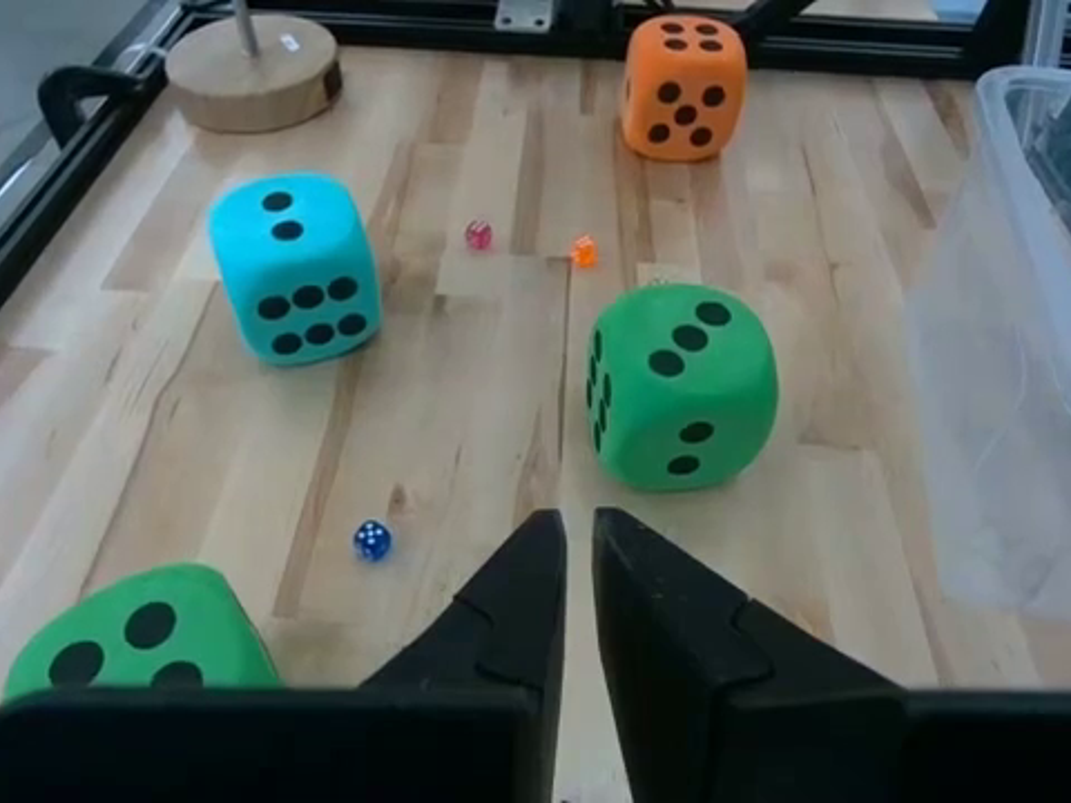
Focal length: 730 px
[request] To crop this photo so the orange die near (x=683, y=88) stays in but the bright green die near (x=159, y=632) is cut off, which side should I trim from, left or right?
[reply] left
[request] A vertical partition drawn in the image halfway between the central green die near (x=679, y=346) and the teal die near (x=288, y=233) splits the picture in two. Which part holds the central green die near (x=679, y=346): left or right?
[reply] right
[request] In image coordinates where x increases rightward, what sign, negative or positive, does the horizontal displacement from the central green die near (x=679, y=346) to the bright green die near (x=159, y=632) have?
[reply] negative
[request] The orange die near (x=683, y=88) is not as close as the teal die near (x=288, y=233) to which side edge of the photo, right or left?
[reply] left
